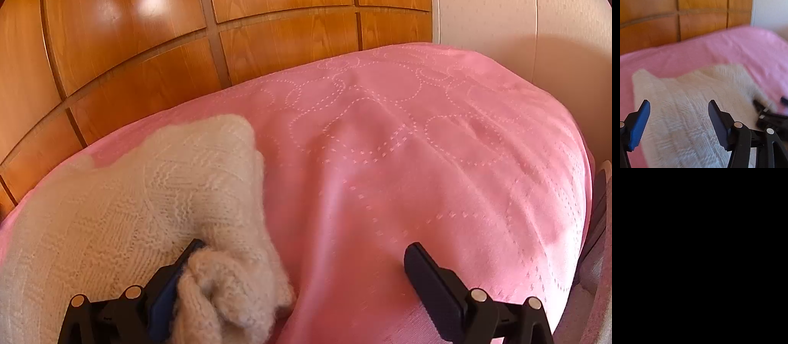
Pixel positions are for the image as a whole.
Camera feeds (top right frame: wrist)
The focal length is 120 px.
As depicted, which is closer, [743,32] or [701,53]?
[701,53]

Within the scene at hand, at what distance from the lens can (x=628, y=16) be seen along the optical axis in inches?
13.16

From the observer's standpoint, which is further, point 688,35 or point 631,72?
point 688,35

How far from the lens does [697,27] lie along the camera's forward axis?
593 millimetres

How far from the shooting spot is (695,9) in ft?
1.710

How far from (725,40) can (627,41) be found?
449mm

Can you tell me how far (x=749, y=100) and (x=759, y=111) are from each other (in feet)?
0.112

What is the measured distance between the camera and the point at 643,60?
1.174ft

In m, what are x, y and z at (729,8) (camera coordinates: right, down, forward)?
(0.201, -0.498, 0.668)

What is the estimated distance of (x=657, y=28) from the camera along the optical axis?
0.453 metres

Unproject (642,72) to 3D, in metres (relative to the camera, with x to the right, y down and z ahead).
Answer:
(-0.151, -0.029, 0.266)

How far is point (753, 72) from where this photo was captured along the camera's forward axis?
347 mm

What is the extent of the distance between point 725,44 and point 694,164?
0.474 meters

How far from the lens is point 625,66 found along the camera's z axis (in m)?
0.325

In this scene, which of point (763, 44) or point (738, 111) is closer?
point (738, 111)

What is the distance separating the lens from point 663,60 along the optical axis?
1.199ft

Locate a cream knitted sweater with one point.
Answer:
[691, 113]

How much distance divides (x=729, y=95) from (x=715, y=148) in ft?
0.367
